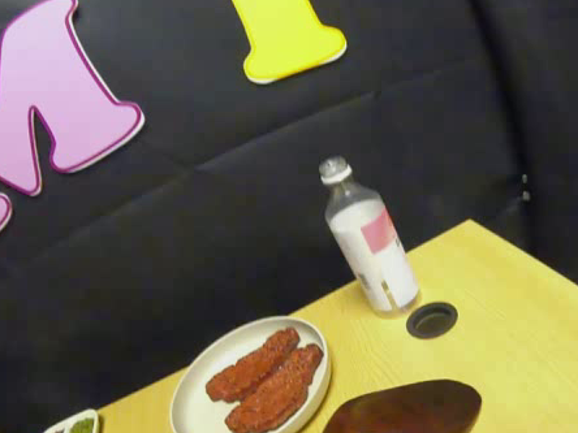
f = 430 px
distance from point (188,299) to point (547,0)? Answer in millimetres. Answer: 799 mm
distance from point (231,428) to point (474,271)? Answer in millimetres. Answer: 339 mm
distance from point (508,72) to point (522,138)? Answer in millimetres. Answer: 151 mm
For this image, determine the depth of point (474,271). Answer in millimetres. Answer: 449 mm
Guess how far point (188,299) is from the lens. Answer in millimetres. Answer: 633 mm
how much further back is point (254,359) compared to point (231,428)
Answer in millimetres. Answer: 90 mm
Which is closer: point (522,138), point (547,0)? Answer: point (547,0)
